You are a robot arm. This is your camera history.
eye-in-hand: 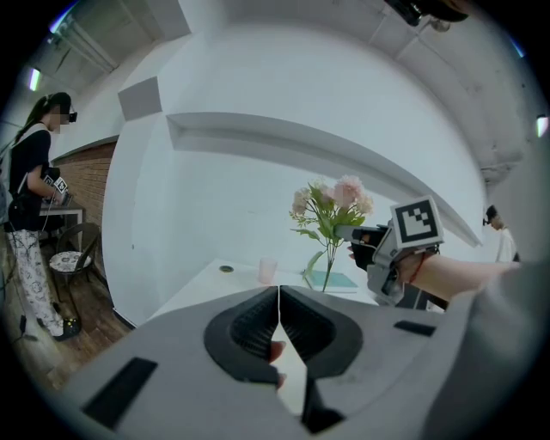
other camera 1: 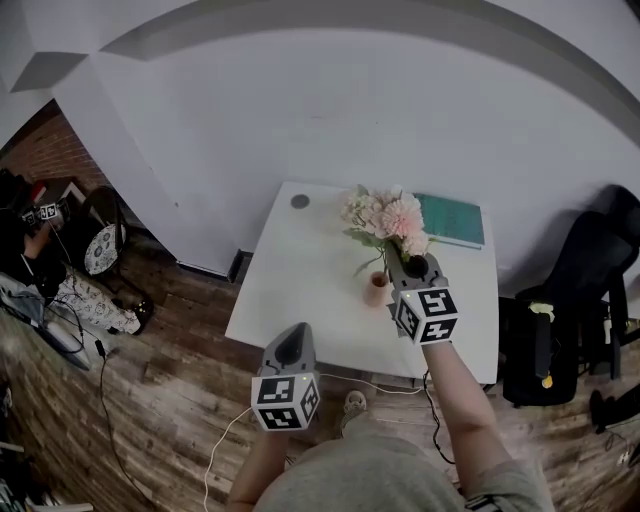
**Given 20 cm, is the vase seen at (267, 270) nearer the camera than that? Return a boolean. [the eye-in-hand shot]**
false

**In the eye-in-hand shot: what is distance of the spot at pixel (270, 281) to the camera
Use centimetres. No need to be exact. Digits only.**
54

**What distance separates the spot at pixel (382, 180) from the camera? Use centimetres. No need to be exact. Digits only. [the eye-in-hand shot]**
70

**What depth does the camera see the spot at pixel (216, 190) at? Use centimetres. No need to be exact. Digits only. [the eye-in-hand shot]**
66

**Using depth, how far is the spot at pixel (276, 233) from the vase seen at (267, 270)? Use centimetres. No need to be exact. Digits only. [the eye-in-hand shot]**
21

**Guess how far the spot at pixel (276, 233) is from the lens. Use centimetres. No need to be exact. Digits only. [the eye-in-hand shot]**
68

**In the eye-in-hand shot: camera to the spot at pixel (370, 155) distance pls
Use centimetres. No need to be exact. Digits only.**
56

